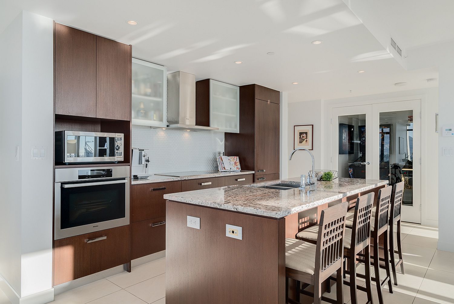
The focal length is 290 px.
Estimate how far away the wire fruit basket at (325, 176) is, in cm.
342.6
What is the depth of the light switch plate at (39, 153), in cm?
248.6
